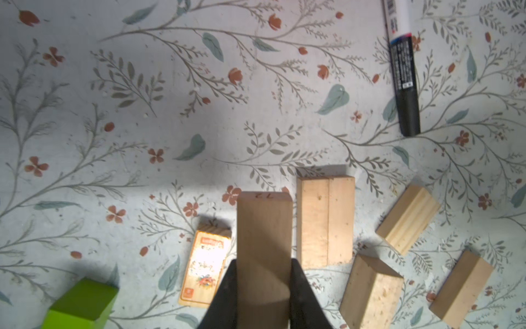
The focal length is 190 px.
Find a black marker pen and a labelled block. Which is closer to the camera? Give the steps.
Black marker pen: pixel (397, 10), depth ~ 15.6 cm
Labelled block: pixel (413, 211), depth ~ 17.6 cm
Comparison: 15.6 < 17.6
Closer: black marker pen
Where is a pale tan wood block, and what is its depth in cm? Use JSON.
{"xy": [373, 290], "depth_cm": 16.0}
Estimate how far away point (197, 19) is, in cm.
14.5
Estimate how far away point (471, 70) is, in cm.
18.8
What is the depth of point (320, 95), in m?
0.166
